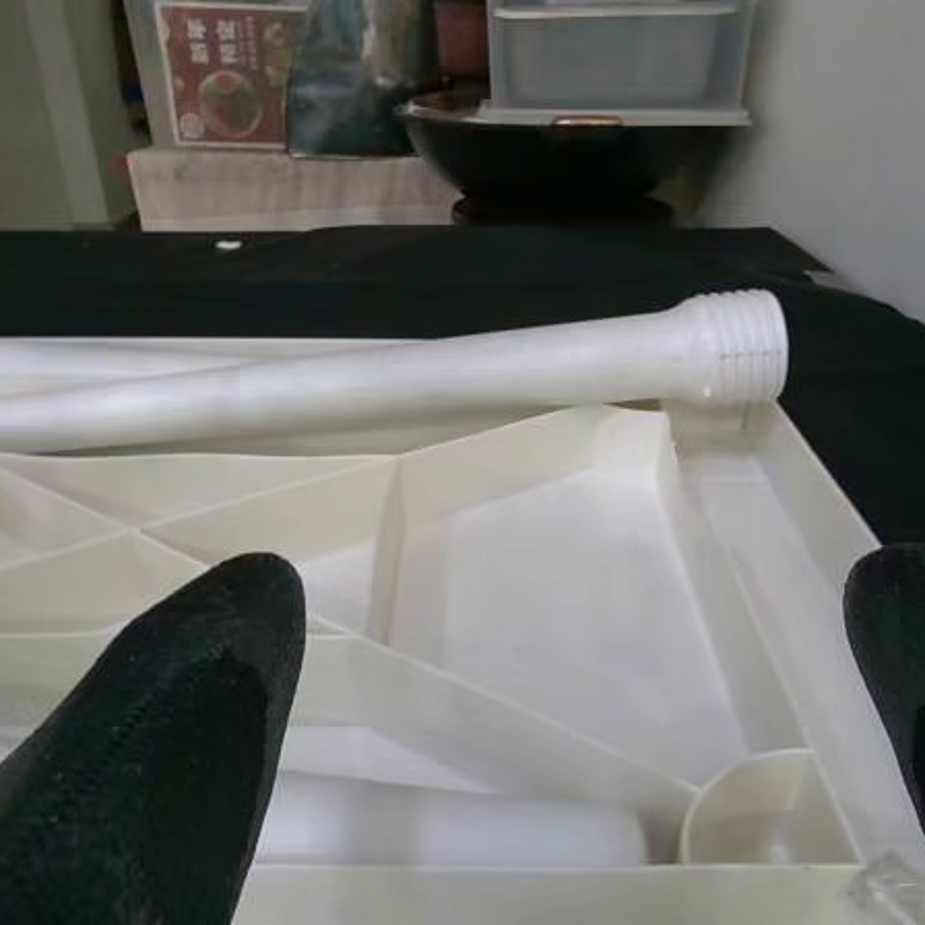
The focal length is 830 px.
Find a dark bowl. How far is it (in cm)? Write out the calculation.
Pixel: (630, 162)
Edges: (412, 136), (667, 177)
Size in pixels = sqrt((667 - 412)**2 + (177 - 136)**2) = 258 px
Physical size ~ 27.6 cm
Distance = focal length * physical size / size in pixels = 830 * 27.6 / 258 = 88.8 cm
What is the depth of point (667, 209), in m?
0.93
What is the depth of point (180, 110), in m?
1.06
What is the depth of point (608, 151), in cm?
83.7
